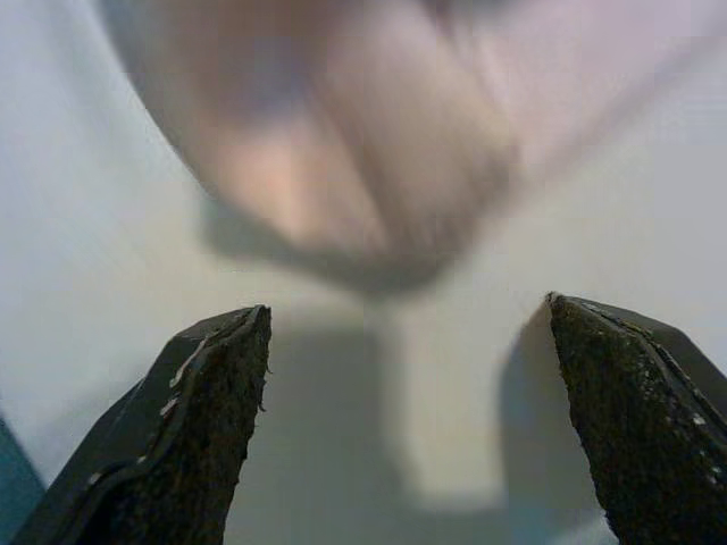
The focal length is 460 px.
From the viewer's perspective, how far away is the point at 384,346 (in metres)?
0.12

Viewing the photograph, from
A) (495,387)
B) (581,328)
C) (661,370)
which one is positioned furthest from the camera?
(495,387)

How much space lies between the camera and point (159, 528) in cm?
6.1

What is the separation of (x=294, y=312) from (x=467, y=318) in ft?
0.14

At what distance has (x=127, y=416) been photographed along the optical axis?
6.5cm

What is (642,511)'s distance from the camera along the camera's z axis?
7.1 cm

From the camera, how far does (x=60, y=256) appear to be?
0.13 meters

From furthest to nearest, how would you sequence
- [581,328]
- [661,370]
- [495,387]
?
[495,387] → [581,328] → [661,370]

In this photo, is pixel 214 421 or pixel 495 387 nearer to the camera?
pixel 214 421

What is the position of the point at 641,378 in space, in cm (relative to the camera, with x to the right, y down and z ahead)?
(4.3, 1.7, 7.2)

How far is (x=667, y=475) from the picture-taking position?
6.5 centimetres

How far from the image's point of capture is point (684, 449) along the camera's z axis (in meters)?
0.06

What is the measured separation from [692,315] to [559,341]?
34 mm

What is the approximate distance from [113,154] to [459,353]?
0.11 m

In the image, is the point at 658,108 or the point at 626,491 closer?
the point at 626,491

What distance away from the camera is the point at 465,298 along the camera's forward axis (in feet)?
0.36

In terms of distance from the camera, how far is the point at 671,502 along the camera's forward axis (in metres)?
0.06

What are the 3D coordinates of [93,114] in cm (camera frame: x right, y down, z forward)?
(-7.5, -4.4, 12.4)

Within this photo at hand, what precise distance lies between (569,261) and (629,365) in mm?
37

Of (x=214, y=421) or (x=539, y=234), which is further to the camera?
(x=539, y=234)

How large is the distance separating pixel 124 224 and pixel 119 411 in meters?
0.07

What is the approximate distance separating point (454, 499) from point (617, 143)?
94 millimetres

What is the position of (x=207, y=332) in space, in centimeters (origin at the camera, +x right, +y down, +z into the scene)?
(-2.9, 1.1, 8.3)
